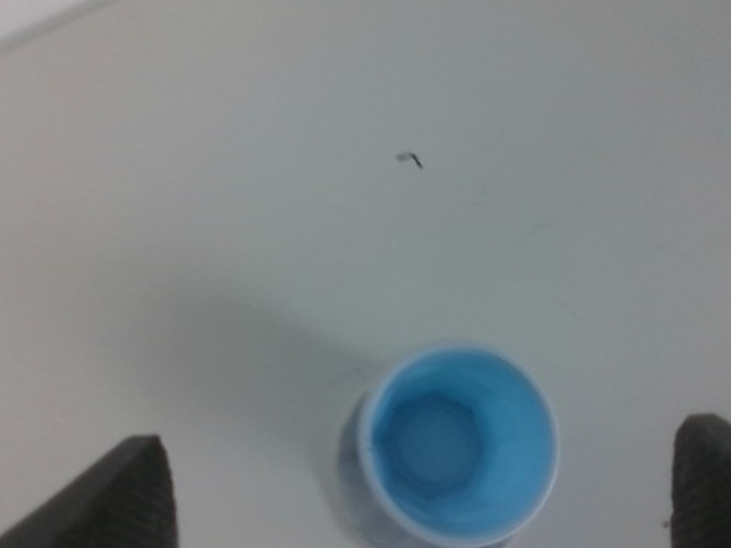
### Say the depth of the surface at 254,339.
~386 mm

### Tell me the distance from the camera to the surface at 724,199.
~426 mm

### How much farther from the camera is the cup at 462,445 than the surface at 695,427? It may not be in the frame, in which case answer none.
~263 mm

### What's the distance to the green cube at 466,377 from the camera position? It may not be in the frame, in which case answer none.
none

